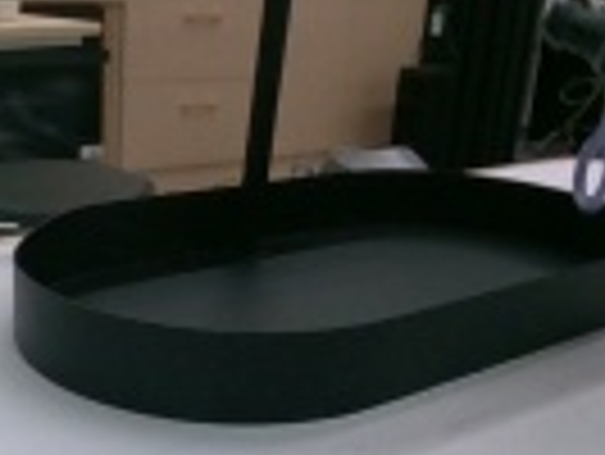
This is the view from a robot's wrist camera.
Relative to the camera, the surface at (47,29) sits at a depth of 1.63 metres.
The surface at (238,389) has a depth from the camera of 0.29 metres.
A string stretched from the surface at (366,348) to the surface at (243,65) would measure 3.00 metres.
Of the surface at (507,389) and the surface at (243,65), the shallower in depth is the surface at (507,389).
The surface at (366,348) lies at roughly 0.30 metres from the camera.
From the look of it, the surface at (84,84) is 2.98 metres from the camera.
Relative to the camera, the surface at (47,156) sits at a depth of 2.94 metres.
The distance of the surface at (47,29) from the surface at (238,389) is about 1.45 metres.
